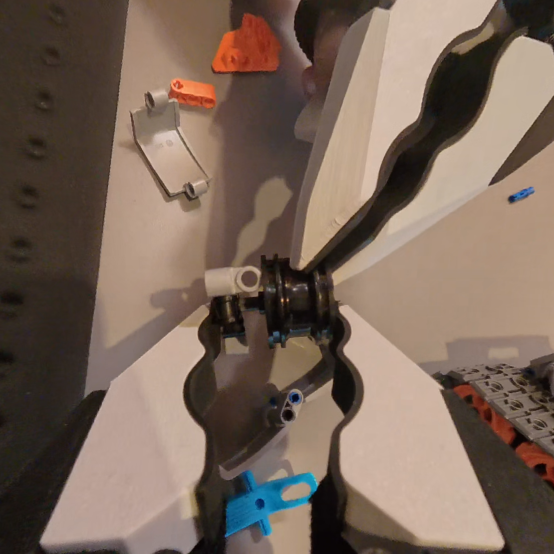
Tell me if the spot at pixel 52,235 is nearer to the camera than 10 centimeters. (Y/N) N
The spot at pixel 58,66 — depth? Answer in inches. Approx. 7.3 inches
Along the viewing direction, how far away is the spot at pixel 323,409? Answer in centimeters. Approx. 19.3 centimeters
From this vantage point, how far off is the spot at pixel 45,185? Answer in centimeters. Approx. 16.5 centimeters
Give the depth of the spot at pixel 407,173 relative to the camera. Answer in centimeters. Approx. 12.9 centimeters
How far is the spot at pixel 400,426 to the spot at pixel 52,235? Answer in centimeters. Approx. 14.5 centimeters
